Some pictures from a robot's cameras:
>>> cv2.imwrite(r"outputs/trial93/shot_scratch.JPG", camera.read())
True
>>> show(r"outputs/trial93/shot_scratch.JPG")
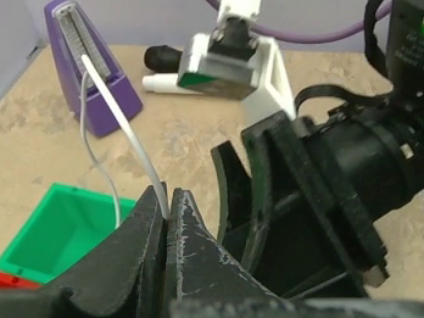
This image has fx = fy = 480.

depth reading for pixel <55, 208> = 57 cm
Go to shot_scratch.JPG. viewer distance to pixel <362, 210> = 23 cm
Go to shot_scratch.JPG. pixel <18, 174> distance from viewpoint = 71 cm
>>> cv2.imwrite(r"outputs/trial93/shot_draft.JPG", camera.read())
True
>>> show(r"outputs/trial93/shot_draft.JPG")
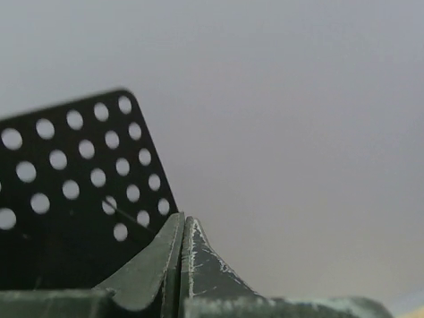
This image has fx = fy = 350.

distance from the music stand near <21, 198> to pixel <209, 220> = 36 cm
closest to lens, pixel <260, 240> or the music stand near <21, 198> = The music stand near <21, 198>
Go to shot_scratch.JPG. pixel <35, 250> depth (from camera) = 55 cm
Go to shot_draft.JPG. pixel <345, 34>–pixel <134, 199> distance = 52 cm
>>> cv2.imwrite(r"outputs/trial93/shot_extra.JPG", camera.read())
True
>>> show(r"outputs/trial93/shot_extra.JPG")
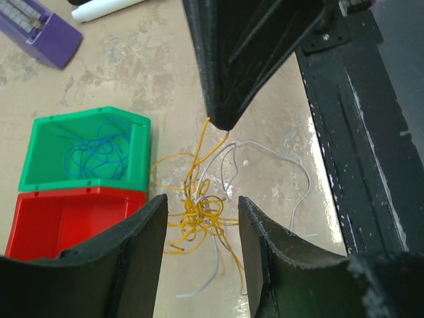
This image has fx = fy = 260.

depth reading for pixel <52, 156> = 43 cm
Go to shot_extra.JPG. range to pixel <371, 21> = 39 cm
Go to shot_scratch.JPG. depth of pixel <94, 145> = 73 cm
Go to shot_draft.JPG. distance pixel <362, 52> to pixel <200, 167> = 40 cm
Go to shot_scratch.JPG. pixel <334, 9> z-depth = 76 cm
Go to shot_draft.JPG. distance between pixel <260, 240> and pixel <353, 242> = 23 cm
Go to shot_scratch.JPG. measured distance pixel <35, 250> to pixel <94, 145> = 22 cm
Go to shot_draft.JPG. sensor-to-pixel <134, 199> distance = 53 cm
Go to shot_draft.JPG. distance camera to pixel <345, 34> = 69 cm
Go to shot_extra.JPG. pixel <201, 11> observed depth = 11 cm
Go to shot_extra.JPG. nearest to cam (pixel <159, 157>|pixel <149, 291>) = Pixel <149, 291>
